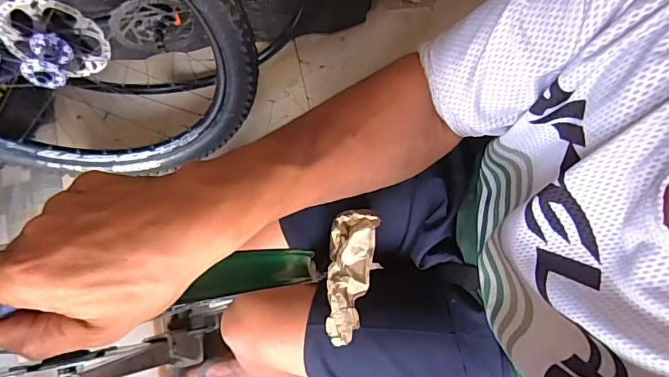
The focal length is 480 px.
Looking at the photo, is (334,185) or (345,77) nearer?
(334,185)

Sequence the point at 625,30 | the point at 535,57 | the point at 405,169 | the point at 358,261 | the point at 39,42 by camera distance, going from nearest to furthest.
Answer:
the point at 625,30 < the point at 535,57 < the point at 405,169 < the point at 358,261 < the point at 39,42

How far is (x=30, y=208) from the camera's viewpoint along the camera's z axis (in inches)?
43.19

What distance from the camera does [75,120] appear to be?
1150 mm

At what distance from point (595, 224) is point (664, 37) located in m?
0.11

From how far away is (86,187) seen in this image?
0.27 meters

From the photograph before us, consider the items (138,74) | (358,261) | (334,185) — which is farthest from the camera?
(138,74)

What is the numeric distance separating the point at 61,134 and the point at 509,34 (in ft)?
3.80

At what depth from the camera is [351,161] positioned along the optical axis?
0.33 meters

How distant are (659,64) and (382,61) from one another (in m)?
1.05

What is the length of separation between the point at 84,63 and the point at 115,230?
0.76 meters

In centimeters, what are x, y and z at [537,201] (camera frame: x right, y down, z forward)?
(13.3, 0.8, 31.2)

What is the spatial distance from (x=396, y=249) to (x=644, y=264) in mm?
368

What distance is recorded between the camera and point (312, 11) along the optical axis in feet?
3.50

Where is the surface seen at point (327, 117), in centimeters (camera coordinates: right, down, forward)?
(-0.5, -5.1, 34.3)

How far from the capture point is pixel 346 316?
20.56 inches

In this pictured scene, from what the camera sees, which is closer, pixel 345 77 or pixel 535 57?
pixel 535 57

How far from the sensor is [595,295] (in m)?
0.28

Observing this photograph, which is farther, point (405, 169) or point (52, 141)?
point (52, 141)

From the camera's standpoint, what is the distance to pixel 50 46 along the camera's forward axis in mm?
816

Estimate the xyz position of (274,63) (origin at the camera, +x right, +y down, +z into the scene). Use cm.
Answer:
(-14.5, -30.3, 115.3)

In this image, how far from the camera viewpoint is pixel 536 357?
0.33 metres

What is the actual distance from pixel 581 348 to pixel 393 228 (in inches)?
11.45
